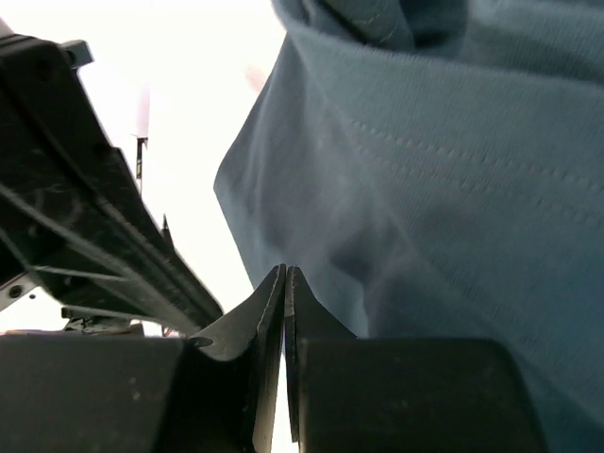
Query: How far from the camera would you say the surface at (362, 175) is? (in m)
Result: 0.15
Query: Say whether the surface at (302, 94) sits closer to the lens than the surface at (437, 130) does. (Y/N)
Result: N
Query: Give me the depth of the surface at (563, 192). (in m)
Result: 0.09
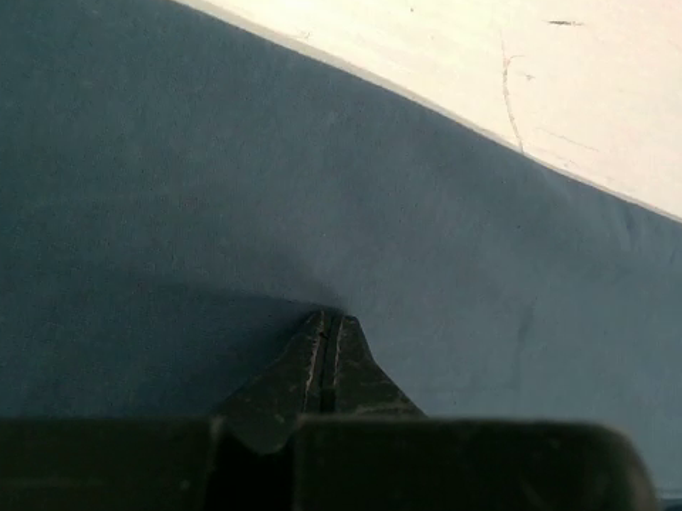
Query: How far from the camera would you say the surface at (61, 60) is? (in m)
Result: 0.11
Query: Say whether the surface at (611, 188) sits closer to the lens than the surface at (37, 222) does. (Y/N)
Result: N
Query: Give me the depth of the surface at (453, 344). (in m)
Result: 0.17
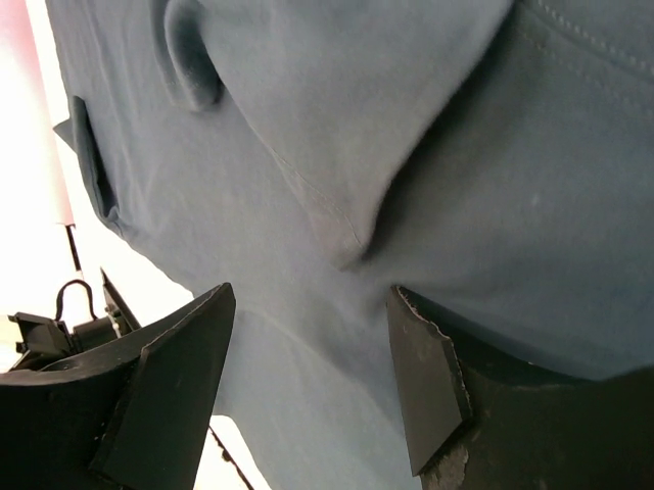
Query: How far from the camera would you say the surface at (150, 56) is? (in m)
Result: 0.27
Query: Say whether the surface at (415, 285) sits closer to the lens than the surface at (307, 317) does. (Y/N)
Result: Y
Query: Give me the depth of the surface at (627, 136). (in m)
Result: 0.08
